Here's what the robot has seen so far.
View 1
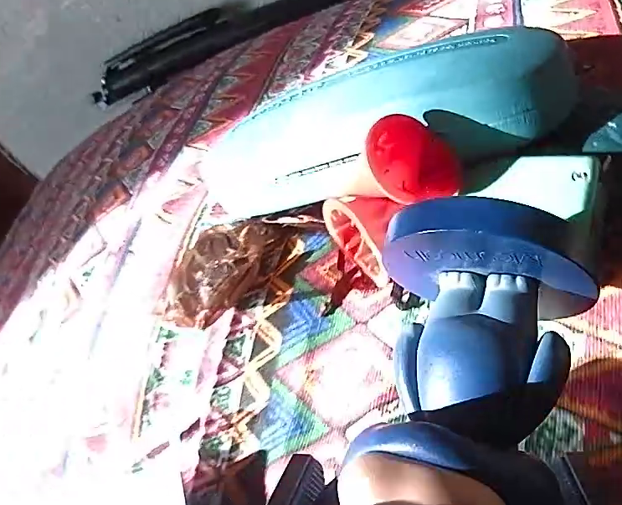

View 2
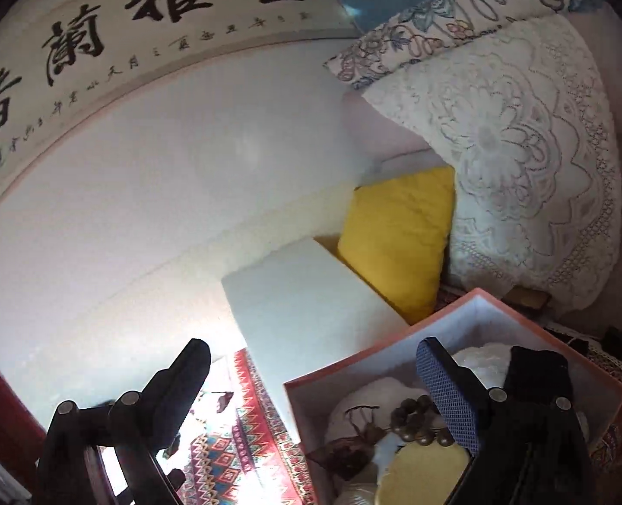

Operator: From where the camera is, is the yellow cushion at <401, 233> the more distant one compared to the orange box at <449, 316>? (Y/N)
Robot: Y
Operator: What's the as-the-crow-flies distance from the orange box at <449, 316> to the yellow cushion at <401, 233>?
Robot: approx 258 mm
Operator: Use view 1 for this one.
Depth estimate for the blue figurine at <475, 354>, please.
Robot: That's 100 mm.
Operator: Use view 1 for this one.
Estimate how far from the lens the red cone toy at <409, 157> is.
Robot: It's 147 mm away.
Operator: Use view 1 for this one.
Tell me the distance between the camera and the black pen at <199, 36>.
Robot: Maybe 477 mm.
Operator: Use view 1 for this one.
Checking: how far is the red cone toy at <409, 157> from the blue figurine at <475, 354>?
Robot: ~68 mm
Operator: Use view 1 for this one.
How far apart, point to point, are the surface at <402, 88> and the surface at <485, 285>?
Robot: Just about 80 mm.
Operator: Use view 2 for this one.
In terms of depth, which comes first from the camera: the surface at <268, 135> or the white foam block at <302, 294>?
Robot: The white foam block at <302, 294>.
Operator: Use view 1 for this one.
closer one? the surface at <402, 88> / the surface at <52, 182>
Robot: The surface at <402, 88> is in front.
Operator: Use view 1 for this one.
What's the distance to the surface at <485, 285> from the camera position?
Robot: It's about 110 mm away.
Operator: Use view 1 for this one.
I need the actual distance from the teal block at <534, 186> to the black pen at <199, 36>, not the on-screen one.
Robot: Straight line: 429 mm.
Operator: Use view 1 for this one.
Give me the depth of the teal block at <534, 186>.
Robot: Roughly 142 mm.
